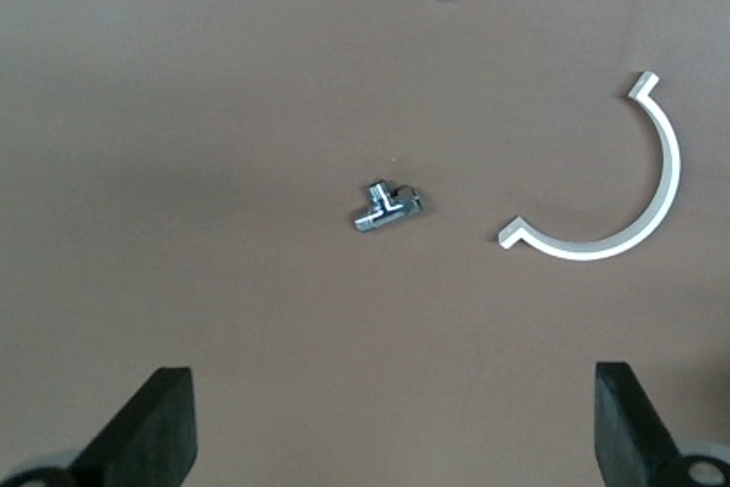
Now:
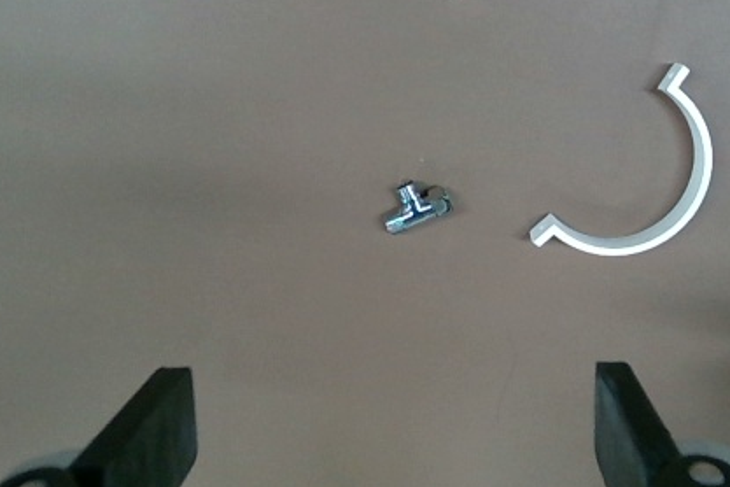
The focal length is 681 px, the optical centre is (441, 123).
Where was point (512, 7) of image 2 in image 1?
[485, 12]
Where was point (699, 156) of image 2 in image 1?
[667, 164]
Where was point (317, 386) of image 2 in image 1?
[284, 382]
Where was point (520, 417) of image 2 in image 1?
[485, 419]
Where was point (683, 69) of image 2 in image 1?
[653, 77]
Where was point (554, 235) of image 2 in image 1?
[521, 238]
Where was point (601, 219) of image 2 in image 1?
[569, 224]
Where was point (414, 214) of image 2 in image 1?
[383, 213]
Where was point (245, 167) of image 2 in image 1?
[218, 162]
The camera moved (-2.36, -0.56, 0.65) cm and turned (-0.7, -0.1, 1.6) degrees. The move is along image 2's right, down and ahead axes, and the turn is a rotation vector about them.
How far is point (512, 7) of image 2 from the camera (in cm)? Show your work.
Same point in image 1: (485, 12)
Lens distortion: small
Without the rotation = (485, 12) rotated by (0.7, 0.1, -1.6) degrees = (483, 2)
Parallax in x = 483 - 512 = -29 px
Pixels from centre = 483 - 441 = 42 px
Depth = (focal length · move right - pixels from centre · move ahead) / parallax = (681 · (-2.36) - 42 · 0.65) / (-29) = (-1607.16 - 27.3) / (-29) = -1634.46 / (-29) = 56.4 cm
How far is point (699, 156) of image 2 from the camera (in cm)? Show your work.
Same point in image 1: (667, 164)
Lens distortion: small
Without the rotation = (667, 164) rotated by (0.7, 0.1, -1.6) degrees = (669, 149)
Parallax in x = 669 - 699 = -30 px
Pixels from centre = 669 - 441 = 228 px
Depth = (focal length · move right - pixels from centre · move ahead) / parallax = (681 · (-2.36) - 228 · 0.65) / (-30) = (-1607.16 - 148.2) / (-30) = -1755.36 / (-30) = 58.5 cm
